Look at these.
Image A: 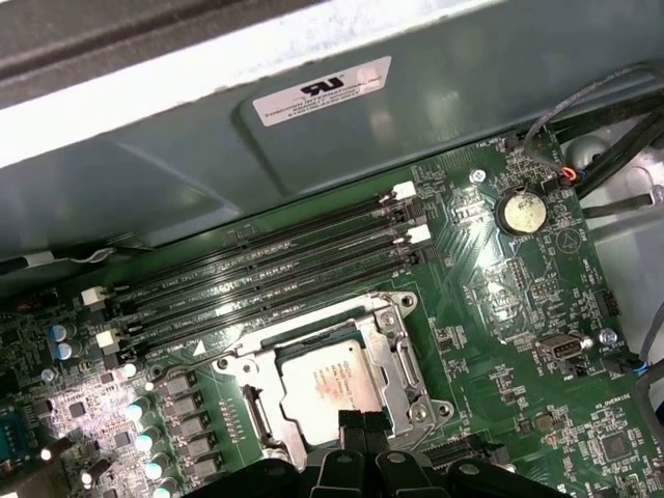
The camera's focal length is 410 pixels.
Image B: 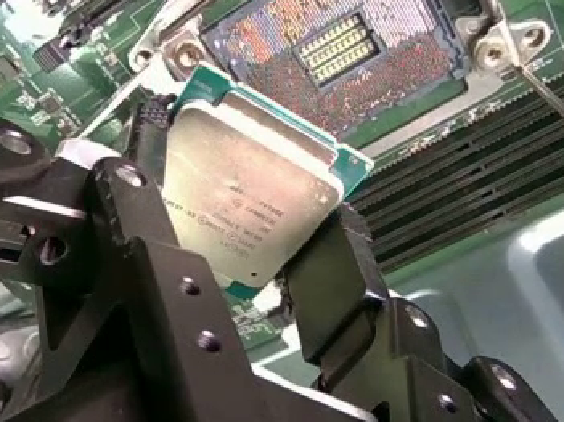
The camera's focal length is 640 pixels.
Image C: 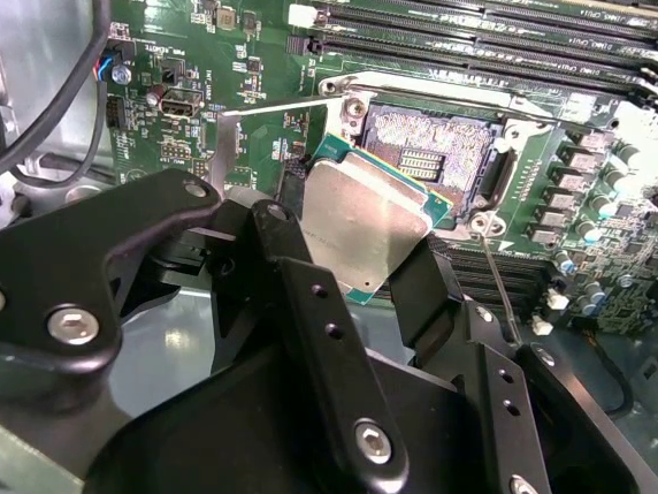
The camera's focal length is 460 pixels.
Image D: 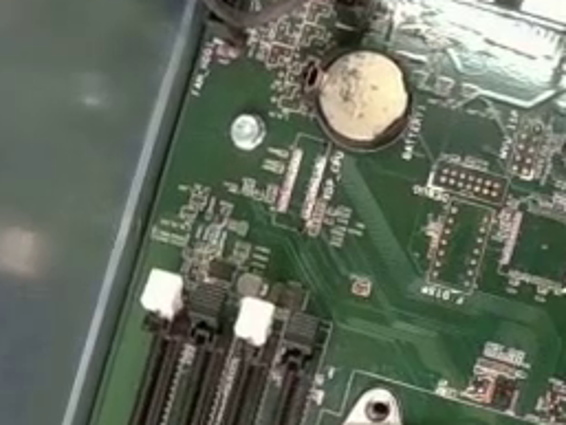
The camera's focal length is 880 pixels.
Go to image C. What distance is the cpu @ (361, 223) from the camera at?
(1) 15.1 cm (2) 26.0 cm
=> (1) 15.1 cm
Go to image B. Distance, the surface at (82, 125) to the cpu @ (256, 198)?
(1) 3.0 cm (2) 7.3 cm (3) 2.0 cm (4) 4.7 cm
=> (2) 7.3 cm
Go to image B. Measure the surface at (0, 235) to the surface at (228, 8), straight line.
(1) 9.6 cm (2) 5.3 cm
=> (1) 9.6 cm
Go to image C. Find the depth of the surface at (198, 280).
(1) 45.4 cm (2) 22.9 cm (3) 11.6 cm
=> (3) 11.6 cm
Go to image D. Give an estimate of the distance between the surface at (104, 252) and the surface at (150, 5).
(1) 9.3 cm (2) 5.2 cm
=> (2) 5.2 cm
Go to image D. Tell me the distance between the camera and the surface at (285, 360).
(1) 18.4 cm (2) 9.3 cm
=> (1) 18.4 cm
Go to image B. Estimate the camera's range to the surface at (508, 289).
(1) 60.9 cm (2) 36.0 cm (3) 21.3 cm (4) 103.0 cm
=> (3) 21.3 cm
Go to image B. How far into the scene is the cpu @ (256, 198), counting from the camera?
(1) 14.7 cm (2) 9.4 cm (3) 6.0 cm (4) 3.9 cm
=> (1) 14.7 cm
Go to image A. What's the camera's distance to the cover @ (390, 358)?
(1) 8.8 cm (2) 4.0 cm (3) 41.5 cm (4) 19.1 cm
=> (4) 19.1 cm
